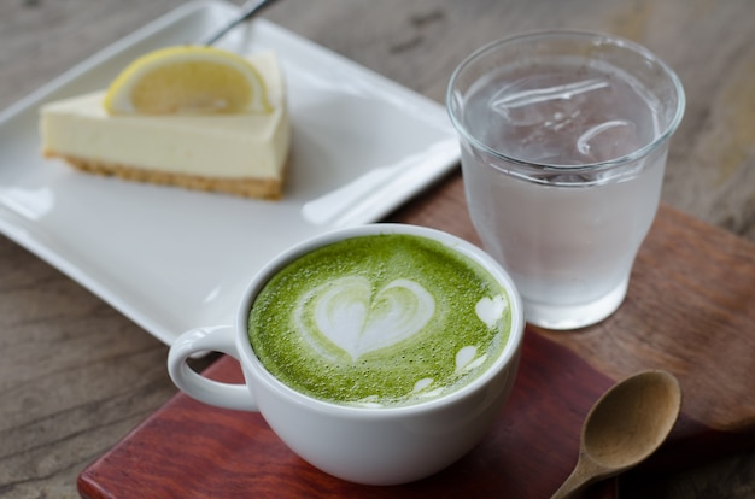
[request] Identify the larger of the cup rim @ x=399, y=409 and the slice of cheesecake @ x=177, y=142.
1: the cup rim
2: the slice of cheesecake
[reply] 2
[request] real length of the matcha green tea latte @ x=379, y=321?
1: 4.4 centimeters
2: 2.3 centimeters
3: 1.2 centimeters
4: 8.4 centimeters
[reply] 4
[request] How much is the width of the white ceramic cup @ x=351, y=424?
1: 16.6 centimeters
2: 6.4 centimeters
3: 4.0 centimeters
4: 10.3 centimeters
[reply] 4
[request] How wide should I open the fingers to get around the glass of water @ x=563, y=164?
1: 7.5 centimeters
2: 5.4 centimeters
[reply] 1
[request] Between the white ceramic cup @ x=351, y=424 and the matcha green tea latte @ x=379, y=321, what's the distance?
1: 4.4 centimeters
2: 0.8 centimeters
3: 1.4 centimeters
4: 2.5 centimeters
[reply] 1
